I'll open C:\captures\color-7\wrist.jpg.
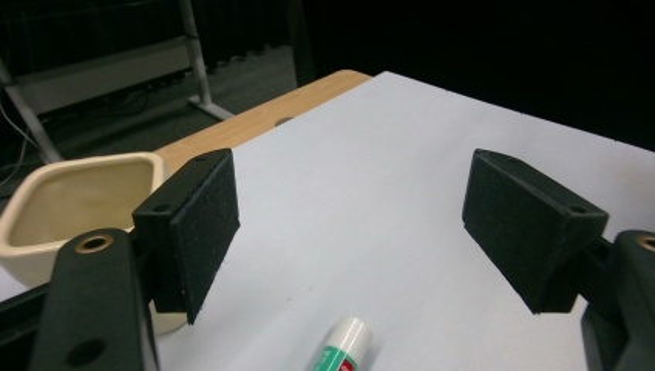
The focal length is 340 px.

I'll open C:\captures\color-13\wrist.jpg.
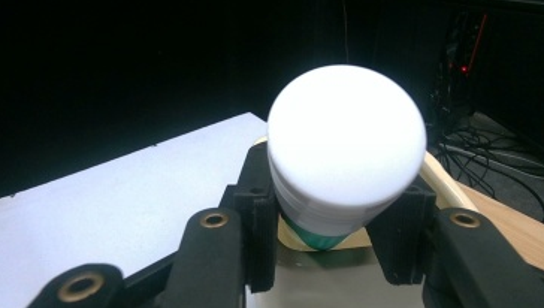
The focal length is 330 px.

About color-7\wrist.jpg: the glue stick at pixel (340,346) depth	21.7cm.
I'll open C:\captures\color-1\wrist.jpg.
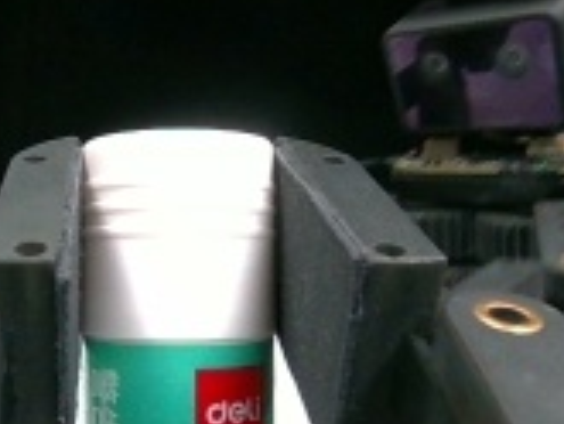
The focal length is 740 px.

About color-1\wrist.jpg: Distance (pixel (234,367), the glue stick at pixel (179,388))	0.8cm.
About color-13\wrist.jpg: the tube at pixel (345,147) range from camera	5.9cm.
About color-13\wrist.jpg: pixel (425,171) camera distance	14.0cm.
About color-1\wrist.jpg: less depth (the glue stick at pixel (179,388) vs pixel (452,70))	The glue stick at pixel (179,388).
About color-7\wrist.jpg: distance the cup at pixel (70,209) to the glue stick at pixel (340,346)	21.0cm.
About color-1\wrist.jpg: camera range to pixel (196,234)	9.5cm.
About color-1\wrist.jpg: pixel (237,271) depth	9.7cm.
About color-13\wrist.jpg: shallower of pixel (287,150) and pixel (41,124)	Pixel (287,150).
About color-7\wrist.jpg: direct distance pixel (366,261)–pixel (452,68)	82.9cm.
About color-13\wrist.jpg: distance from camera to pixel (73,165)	95.1cm.
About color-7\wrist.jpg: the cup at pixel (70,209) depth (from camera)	23.5cm.
